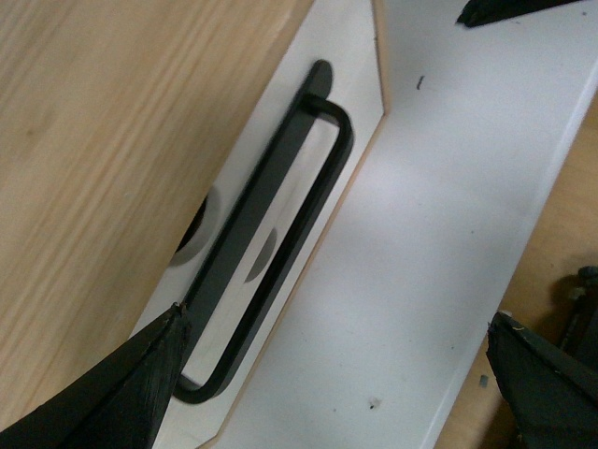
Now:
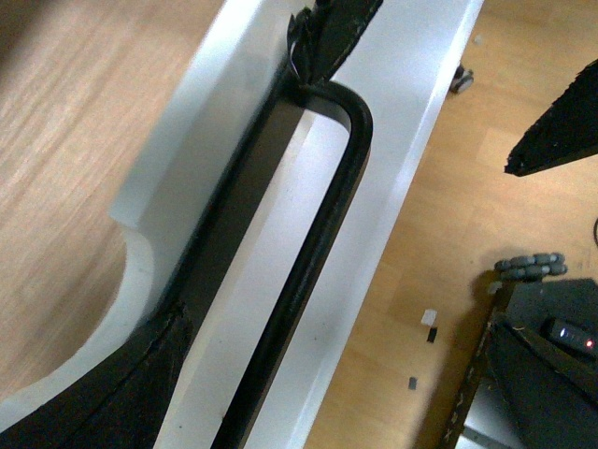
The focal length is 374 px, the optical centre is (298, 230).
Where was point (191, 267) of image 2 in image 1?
moved
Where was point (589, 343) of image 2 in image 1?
out of view
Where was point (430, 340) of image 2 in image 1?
hidden
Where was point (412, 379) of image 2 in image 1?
[483, 377]
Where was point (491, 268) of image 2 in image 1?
[574, 274]
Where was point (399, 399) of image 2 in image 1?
[469, 395]
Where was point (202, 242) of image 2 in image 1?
moved
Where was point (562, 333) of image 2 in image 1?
out of view
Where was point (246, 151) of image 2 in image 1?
moved
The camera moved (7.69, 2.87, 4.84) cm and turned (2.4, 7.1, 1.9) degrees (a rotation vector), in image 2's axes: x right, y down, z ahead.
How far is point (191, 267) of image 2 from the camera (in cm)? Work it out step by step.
Match in image 1: it moved, so can't triangulate
Depth by eye ≈ 9.9 cm
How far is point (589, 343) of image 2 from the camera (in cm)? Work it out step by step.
Match in image 1: out of view, so can't triangulate
Depth by eye ≈ 70.2 cm
